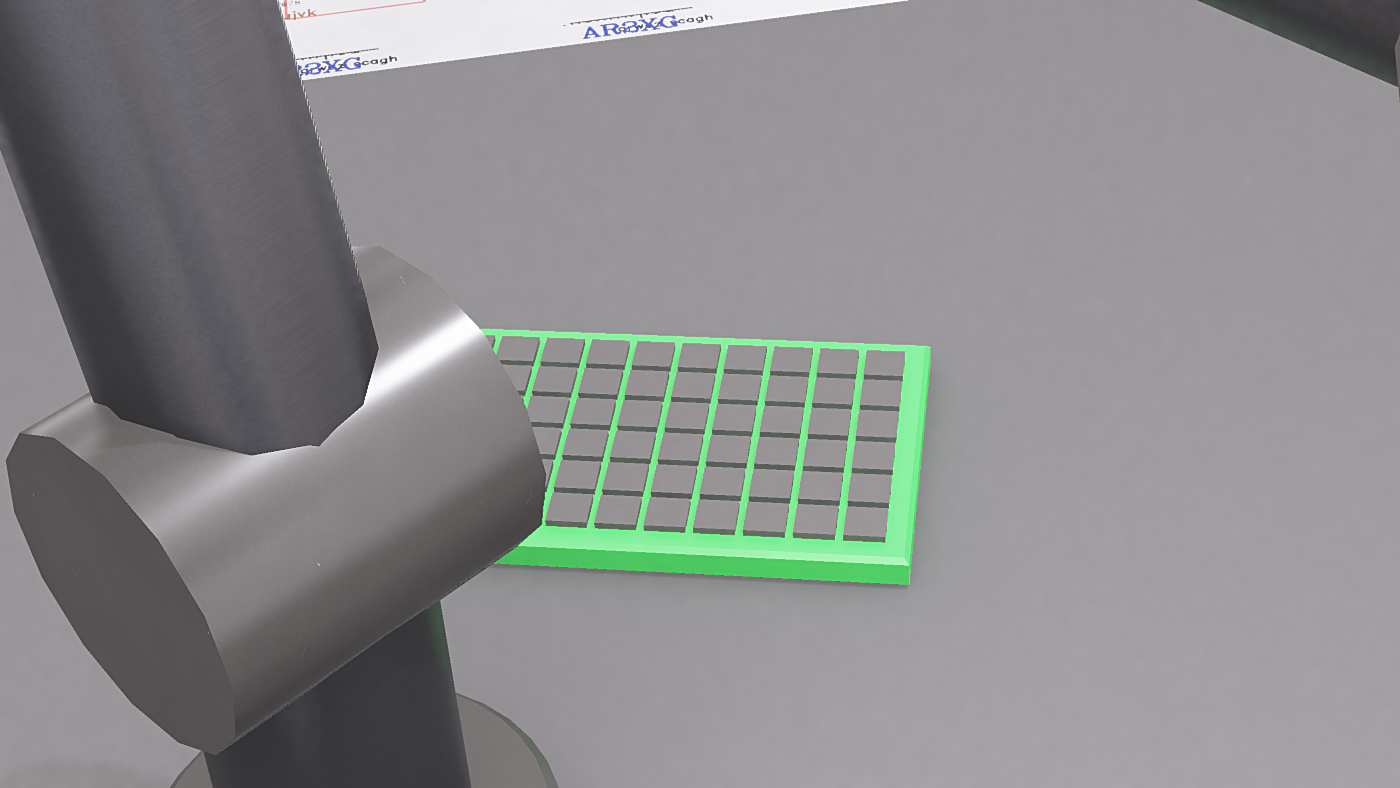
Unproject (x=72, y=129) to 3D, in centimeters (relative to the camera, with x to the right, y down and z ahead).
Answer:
(-15.6, -6.6, 63.6)

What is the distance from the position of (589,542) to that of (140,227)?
0.35 m

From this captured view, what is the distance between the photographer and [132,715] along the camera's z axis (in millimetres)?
929

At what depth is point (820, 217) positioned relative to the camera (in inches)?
44.98

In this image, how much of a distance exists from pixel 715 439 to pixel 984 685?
15.6 centimetres

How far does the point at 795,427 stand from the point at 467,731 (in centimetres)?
20.9

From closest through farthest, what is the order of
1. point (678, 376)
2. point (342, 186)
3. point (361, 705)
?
point (361, 705)
point (678, 376)
point (342, 186)

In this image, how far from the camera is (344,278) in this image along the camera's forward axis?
0.69 metres

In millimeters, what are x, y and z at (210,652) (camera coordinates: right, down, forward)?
(-131, 69, 681)

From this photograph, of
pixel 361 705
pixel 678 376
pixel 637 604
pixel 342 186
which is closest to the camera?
pixel 361 705

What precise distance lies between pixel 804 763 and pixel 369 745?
0.19 meters

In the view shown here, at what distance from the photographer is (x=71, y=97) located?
0.63 m

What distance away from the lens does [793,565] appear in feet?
3.14

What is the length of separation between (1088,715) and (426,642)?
0.26 metres

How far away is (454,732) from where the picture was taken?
0.80m

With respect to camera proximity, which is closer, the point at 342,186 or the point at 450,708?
the point at 450,708

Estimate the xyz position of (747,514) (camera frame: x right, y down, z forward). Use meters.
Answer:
(0.018, 0.046, 0.969)

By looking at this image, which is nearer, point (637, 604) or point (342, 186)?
point (637, 604)

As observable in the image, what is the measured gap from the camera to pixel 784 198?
1.16 m

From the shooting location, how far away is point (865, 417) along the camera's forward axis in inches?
39.72

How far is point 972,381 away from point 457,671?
0.833 ft

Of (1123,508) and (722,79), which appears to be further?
(722,79)

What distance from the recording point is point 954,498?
995 mm
